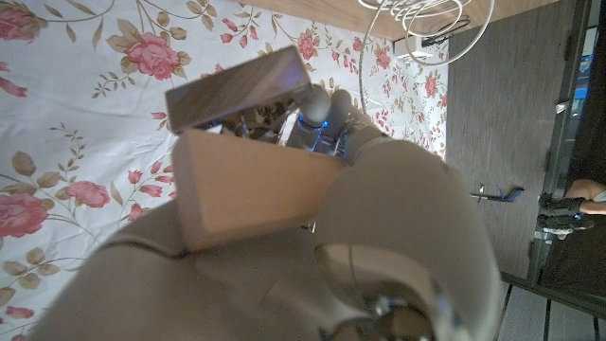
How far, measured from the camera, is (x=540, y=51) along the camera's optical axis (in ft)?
4.275

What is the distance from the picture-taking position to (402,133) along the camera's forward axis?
74.7 centimetres

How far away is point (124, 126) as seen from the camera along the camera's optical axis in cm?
29.9

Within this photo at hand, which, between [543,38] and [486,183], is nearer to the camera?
[543,38]

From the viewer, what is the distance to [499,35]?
141.3 centimetres

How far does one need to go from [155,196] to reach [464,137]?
81.26 inches

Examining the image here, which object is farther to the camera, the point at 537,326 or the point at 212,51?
the point at 537,326

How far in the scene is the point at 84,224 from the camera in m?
0.289

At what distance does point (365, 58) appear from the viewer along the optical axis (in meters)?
0.590

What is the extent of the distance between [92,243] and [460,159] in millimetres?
2171

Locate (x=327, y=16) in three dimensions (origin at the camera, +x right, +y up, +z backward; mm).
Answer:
(44, 321, -454)

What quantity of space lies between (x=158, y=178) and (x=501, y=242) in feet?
7.587

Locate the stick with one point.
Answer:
(252, 193)

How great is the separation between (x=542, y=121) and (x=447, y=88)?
1.042m

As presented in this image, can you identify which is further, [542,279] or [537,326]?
[542,279]

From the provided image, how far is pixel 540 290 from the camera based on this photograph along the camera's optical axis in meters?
1.561

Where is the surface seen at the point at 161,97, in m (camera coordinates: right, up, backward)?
(-0.221, 0.113, -0.319)

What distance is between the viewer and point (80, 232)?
0.287 metres
